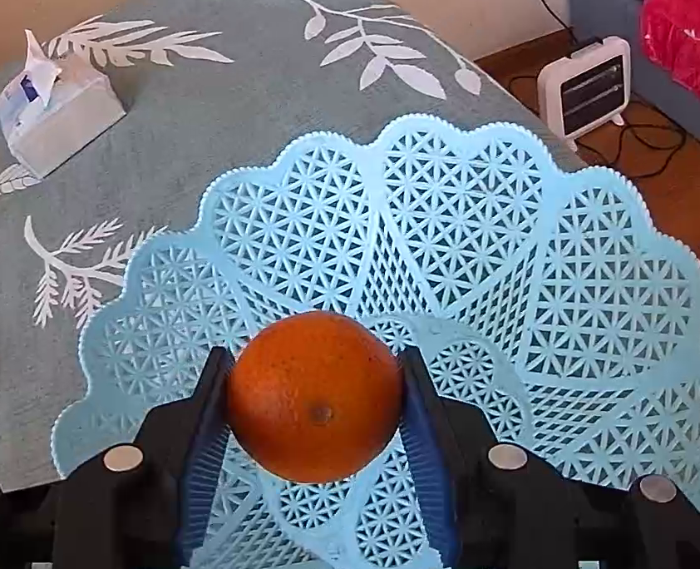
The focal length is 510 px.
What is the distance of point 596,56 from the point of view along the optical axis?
1.068 meters

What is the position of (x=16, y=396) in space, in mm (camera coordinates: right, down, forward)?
(-182, 67, 236)

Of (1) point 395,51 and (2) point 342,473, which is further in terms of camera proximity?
(1) point 395,51

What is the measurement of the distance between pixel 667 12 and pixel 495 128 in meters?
1.243

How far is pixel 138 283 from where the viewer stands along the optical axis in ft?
0.632

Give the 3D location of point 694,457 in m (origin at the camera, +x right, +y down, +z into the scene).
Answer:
(0.093, 0.049, 0.109)

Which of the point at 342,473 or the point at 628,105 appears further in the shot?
the point at 628,105

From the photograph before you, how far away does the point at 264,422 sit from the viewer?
103 millimetres

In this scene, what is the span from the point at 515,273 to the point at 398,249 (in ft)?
0.164

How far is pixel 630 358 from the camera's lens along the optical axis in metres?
0.147

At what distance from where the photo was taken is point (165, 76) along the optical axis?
381 mm

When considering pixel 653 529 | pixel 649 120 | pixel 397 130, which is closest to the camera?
pixel 653 529

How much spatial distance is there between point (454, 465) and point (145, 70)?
433mm

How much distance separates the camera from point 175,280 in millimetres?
201

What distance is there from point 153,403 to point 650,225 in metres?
0.188

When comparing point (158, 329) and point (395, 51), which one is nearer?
point (158, 329)

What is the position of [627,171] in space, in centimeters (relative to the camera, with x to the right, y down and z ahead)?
(71.0, -26.7, 114.3)

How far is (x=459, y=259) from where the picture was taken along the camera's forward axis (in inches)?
7.95

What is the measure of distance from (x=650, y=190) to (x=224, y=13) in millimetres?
1094

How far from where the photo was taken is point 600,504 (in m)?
0.075

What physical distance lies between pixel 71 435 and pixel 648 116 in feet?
4.948

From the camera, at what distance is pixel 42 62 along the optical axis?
348 mm

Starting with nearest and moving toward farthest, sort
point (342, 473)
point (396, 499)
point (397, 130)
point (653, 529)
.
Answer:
point (653, 529) → point (342, 473) → point (396, 499) → point (397, 130)
